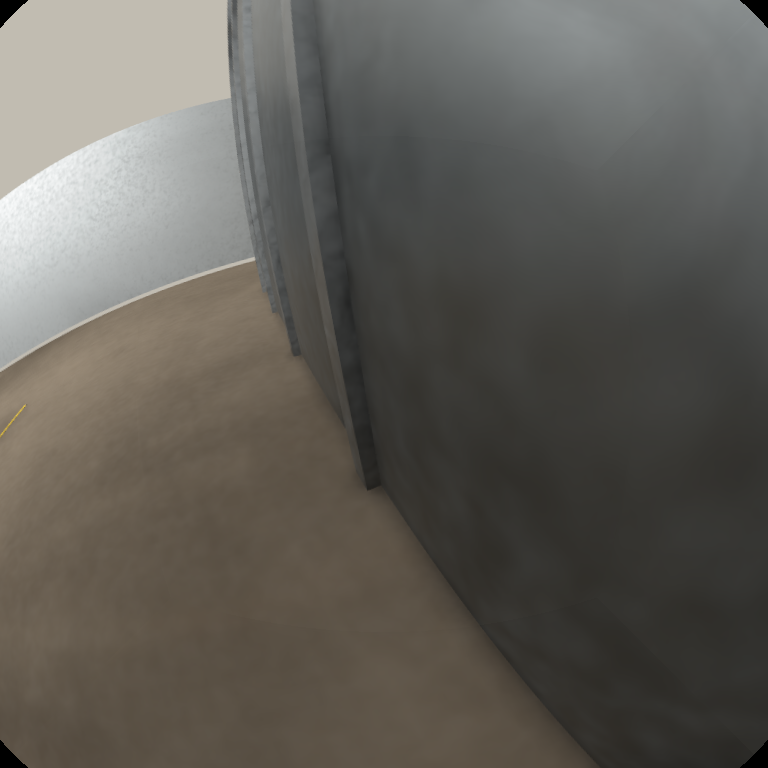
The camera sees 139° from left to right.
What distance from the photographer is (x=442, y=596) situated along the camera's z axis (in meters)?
0.389

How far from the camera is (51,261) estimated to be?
138.27 inches

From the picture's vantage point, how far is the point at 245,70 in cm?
59.5

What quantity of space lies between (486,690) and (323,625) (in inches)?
9.79

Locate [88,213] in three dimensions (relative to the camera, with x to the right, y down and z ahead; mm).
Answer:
(-5841, -3370, 3598)

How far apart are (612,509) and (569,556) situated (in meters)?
0.060

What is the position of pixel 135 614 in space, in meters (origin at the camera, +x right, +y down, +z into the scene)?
(-0.448, 0.416, 0.332)

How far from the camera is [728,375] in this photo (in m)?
0.061

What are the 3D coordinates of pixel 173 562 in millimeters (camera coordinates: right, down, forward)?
(-404, 343, 443)

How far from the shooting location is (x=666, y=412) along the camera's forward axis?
0.089 meters

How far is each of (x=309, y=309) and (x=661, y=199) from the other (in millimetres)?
720

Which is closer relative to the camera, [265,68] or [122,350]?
[265,68]

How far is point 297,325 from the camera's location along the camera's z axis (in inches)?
40.36

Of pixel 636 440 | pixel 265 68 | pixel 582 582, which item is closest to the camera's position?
pixel 636 440

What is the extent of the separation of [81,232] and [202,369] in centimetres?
654.4

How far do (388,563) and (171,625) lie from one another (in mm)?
399

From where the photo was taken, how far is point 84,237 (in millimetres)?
3765

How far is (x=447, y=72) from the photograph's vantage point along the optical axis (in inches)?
4.57

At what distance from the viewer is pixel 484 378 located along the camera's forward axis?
0.662ft

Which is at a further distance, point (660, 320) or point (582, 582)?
point (582, 582)

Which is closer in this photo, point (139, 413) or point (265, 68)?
point (265, 68)

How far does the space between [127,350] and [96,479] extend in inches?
57.73

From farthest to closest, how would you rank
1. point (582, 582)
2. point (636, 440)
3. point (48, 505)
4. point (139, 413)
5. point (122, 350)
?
1. point (122, 350)
2. point (139, 413)
3. point (48, 505)
4. point (582, 582)
5. point (636, 440)
